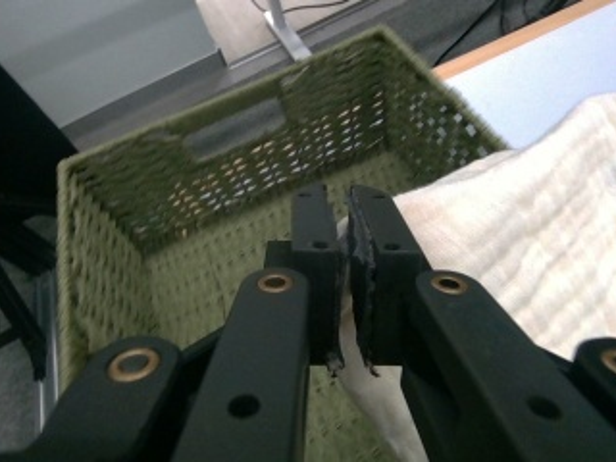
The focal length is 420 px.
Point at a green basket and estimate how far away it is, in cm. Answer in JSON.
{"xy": [176, 195], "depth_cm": 35.8}
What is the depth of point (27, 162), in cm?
103.8
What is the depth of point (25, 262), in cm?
111.6
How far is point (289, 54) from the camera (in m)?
1.619
